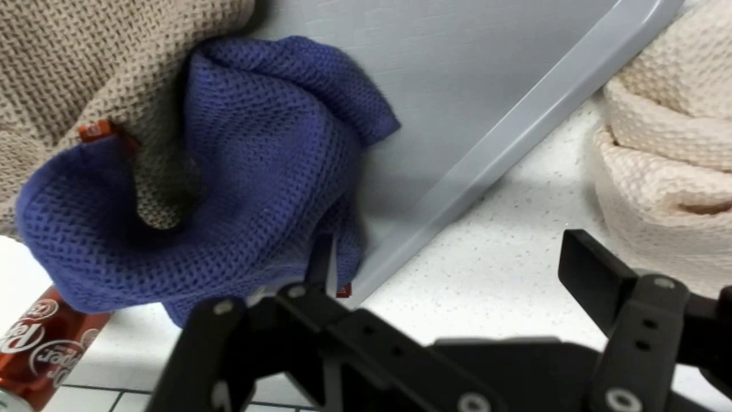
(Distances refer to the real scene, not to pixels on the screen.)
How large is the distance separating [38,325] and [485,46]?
1.234ft

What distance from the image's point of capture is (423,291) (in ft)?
1.126

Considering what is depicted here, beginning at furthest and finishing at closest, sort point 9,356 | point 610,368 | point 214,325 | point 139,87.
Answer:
point 9,356, point 139,87, point 214,325, point 610,368

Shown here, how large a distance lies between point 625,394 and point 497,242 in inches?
9.58

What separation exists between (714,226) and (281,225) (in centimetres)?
20.5

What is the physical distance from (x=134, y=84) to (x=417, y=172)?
16.7 centimetres

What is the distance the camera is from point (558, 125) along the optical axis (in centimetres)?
23.2

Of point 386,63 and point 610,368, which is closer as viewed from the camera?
point 610,368

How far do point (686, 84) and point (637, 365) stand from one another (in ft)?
0.611

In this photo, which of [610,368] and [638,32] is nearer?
[610,368]

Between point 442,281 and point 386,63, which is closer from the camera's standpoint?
point 386,63

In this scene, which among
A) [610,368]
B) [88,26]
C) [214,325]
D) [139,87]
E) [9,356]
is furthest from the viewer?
[9,356]

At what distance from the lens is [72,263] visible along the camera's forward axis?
18.0 centimetres

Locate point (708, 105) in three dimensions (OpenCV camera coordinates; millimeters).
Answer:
(163, -46, 201)

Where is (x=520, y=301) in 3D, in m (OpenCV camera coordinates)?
(0.123, 0.082, 0.341)

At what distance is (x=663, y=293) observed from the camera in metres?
0.108

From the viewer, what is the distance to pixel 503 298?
13.38 inches

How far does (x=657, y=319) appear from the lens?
9.0 centimetres

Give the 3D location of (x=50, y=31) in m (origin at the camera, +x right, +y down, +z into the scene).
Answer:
(-0.165, -0.088, 0.216)

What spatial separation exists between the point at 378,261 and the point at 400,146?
0.092 metres

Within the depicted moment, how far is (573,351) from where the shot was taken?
3.52 inches

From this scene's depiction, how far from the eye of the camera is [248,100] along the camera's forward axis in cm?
21.8

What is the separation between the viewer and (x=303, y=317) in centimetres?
10.1
